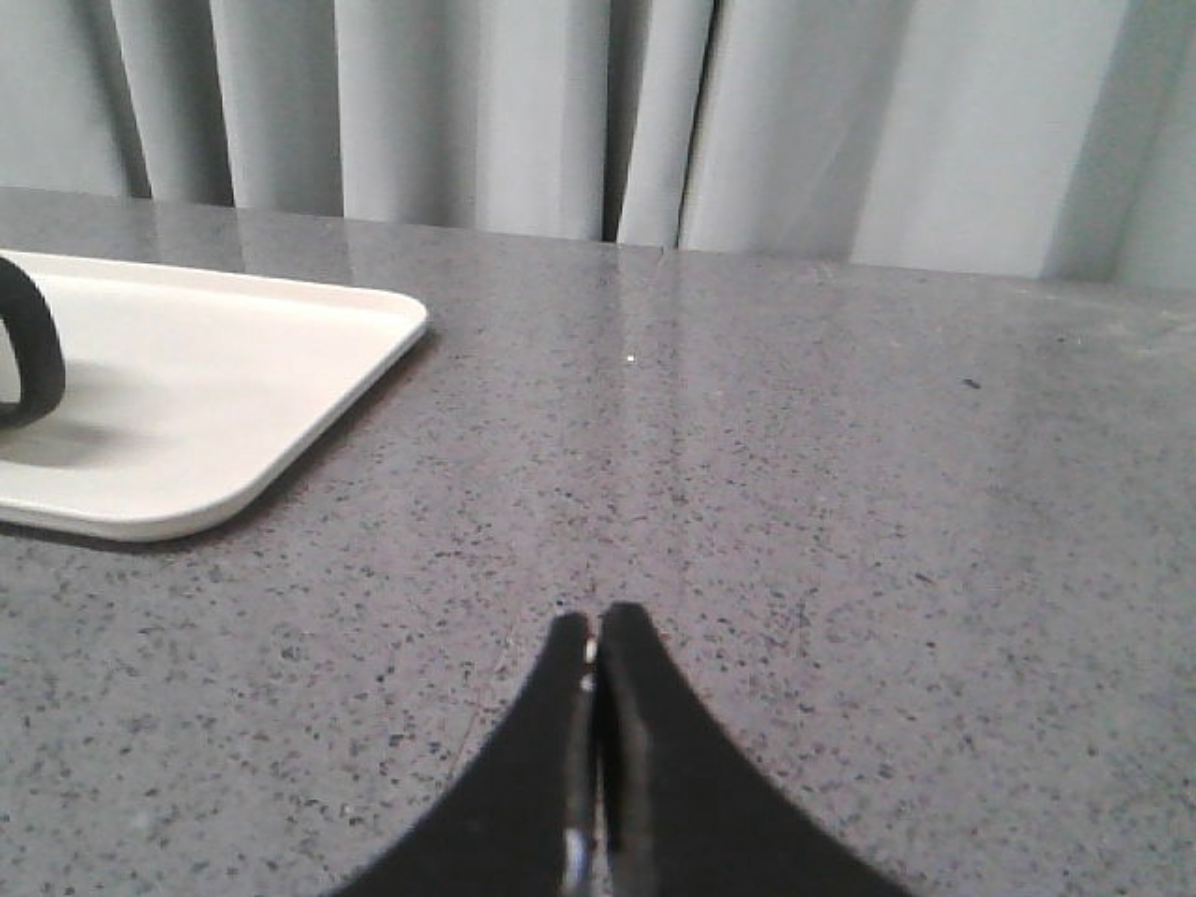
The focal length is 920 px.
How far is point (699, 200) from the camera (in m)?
0.615
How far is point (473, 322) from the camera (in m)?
0.486
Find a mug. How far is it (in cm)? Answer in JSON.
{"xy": [43, 372], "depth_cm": 32.6}
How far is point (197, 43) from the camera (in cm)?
66.1
